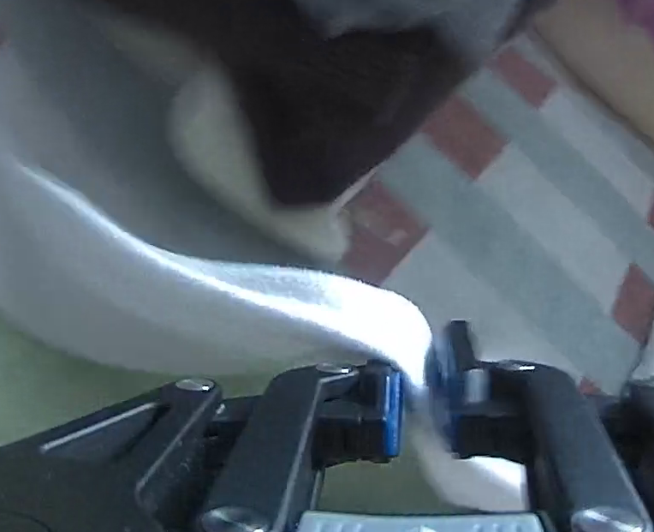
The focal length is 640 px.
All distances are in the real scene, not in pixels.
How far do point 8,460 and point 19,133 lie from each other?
239 mm

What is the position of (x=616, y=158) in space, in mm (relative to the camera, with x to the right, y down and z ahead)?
(245, -88, 503)

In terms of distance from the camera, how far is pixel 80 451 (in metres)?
0.077

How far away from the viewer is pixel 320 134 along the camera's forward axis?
0.261 meters

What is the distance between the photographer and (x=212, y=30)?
10.27 inches

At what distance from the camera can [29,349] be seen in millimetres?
209

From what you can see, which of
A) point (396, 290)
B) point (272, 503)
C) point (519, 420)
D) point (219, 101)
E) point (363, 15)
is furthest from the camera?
point (396, 290)

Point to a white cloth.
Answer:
[137,277]

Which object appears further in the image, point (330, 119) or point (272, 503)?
point (330, 119)

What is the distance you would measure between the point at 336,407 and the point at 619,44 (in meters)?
0.566

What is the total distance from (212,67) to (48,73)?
0.093 meters

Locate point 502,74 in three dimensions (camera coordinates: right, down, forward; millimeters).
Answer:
(140, -153, 487)

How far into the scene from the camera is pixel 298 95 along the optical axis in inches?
10.14

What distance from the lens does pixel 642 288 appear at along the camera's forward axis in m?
0.432

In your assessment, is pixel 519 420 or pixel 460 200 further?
pixel 460 200

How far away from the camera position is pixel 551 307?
1.244 feet

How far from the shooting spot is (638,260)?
44.6 centimetres

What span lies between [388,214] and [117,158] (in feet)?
0.492
